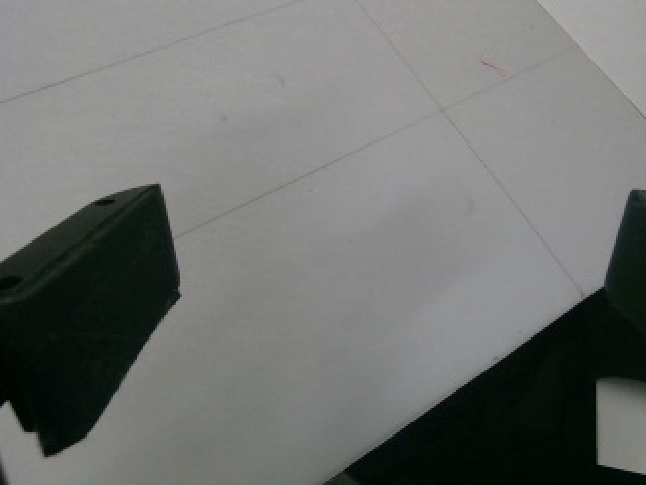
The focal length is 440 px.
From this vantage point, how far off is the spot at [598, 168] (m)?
Approximately 0.201 metres.
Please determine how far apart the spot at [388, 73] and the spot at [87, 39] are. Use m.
roughly 0.143 metres
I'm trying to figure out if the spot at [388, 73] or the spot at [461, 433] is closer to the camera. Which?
The nearer one is the spot at [461, 433].
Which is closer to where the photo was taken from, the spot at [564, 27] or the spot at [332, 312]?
The spot at [332, 312] is closest.
